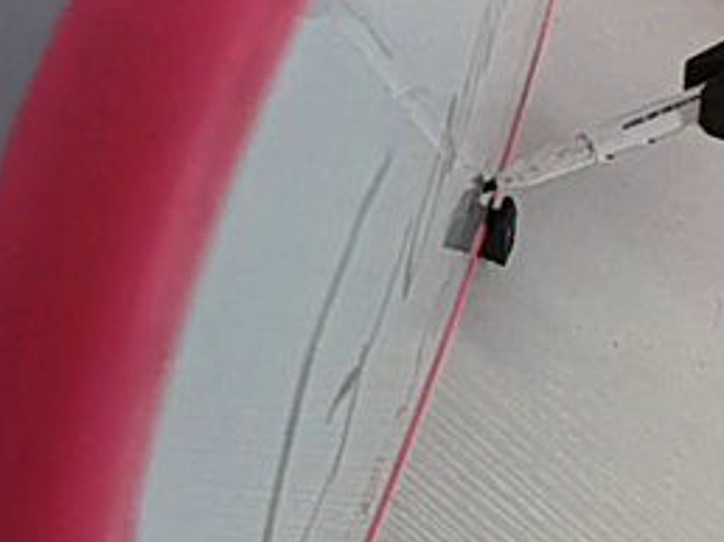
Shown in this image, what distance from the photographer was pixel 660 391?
0.401 meters

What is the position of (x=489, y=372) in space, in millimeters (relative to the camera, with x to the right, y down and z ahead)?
(49, 38, 364)

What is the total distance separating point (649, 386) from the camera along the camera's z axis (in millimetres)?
399

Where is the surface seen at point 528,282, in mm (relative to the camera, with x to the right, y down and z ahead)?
(69, 5, 390)

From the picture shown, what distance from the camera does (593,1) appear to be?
1.591 feet

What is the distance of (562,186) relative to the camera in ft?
1.377

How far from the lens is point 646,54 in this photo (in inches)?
19.24

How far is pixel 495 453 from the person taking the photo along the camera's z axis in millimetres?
352

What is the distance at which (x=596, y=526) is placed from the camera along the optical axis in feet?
1.182

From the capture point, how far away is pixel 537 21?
44.8 cm

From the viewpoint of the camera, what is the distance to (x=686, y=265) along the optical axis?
0.438 meters
